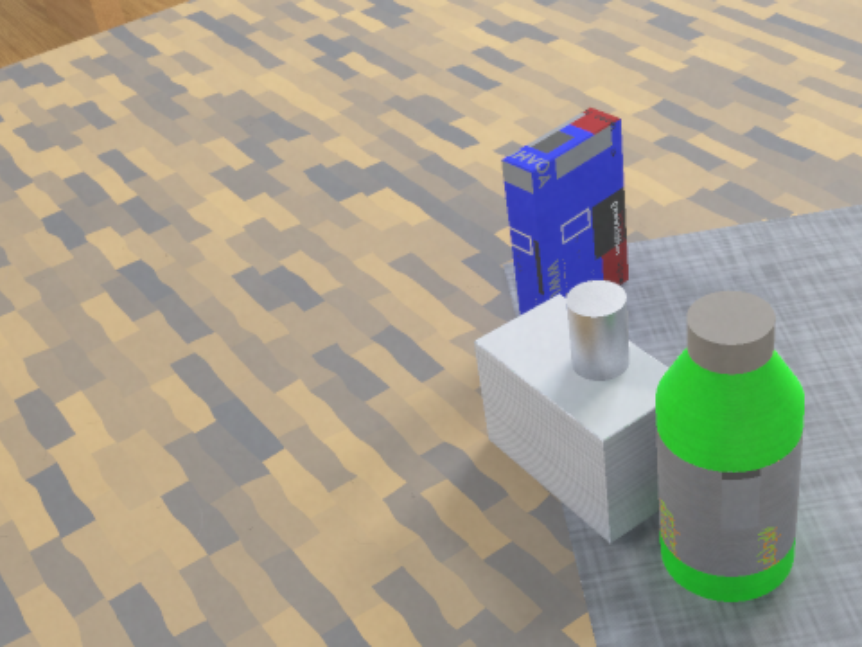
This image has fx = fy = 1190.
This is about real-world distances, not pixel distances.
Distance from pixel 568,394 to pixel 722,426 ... 84 mm
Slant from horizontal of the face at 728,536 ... 90°
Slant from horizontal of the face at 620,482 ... 90°
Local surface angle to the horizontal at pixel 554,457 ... 90°
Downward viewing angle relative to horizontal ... 37°
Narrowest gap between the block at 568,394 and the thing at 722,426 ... 7 mm
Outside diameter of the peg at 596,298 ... 24 mm
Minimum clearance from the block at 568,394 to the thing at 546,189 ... 42 mm
